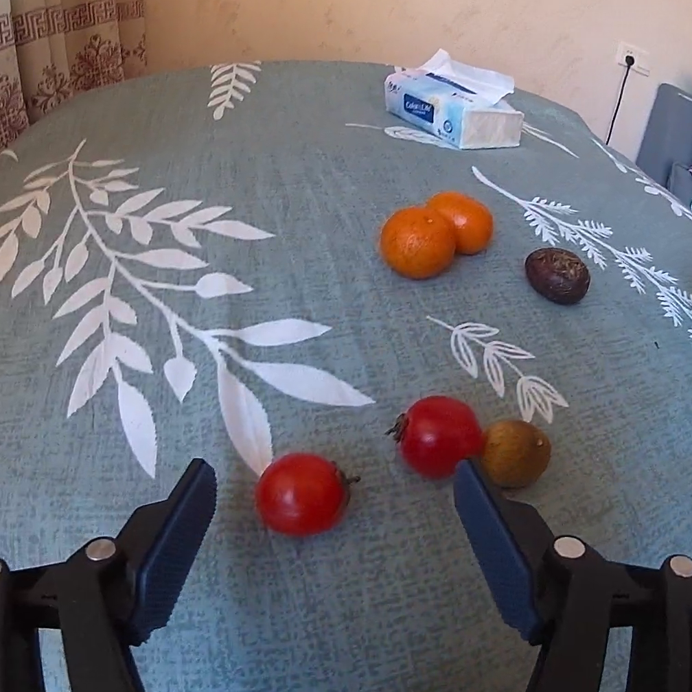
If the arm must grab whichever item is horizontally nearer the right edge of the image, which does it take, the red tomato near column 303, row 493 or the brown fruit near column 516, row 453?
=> the brown fruit
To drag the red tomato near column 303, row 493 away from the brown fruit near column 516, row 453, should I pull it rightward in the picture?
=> no
